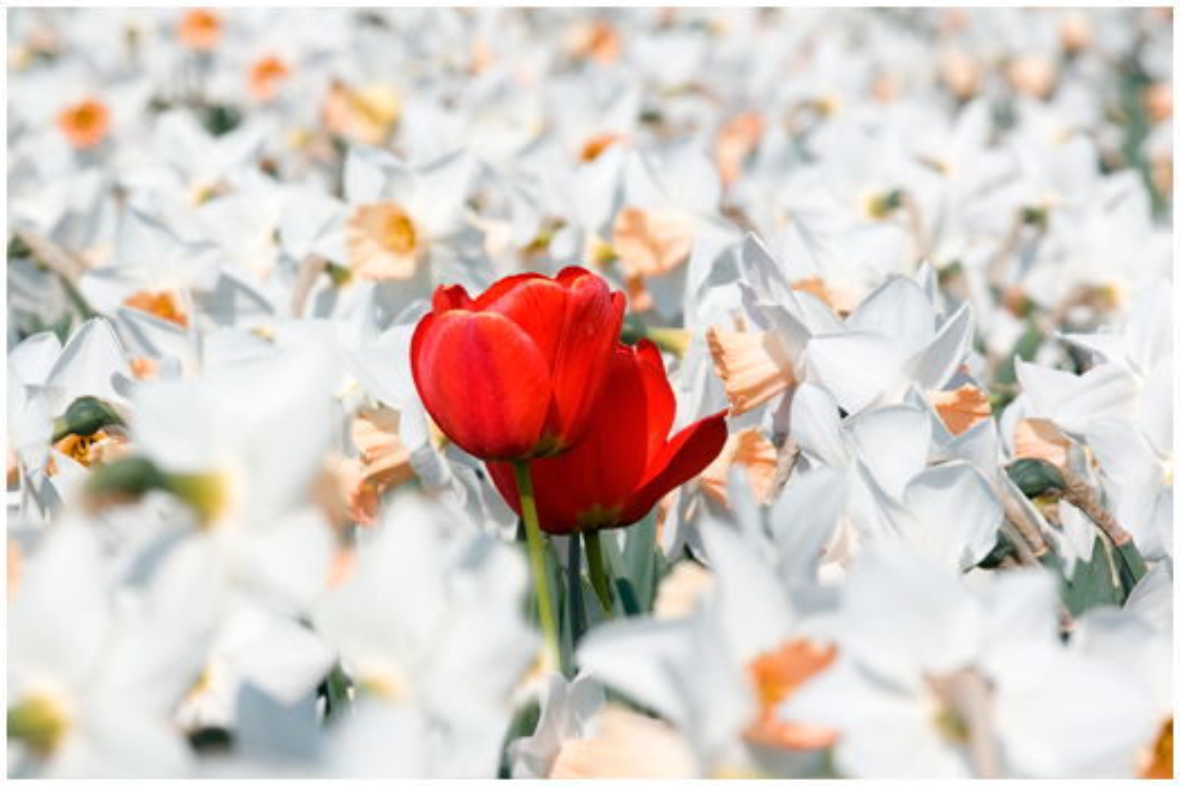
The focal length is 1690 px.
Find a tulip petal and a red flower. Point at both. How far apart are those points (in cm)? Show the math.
Tulip petal: at (567, 344), depth ≈ 52.2 cm
Red flower: at (619, 452), depth ≈ 55.2 cm
Gap in the image plane ≈ 3.8 cm
Depth gap = 55.2 − 52.2 = 3.0 cm
Distance = √(gap in the image plane² + depth gap²) = √(3.8² + 3.0²) = 4.8 cm
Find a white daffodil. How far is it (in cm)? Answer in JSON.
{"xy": [967, 681], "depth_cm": 41.1}
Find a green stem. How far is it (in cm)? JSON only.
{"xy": [538, 560], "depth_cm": 52.6}
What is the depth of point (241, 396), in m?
0.41
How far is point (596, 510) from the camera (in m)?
0.56
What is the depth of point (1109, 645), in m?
0.44
